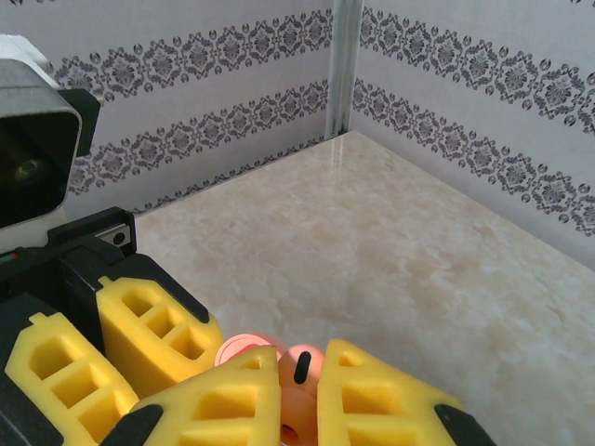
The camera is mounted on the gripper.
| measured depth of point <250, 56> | 0.640 meters |
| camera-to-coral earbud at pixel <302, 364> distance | 0.085 meters |
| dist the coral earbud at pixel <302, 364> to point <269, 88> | 0.686 meters |
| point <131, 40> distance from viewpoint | 0.515 meters |
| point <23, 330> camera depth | 0.101 meters |
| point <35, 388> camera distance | 0.093 meters |
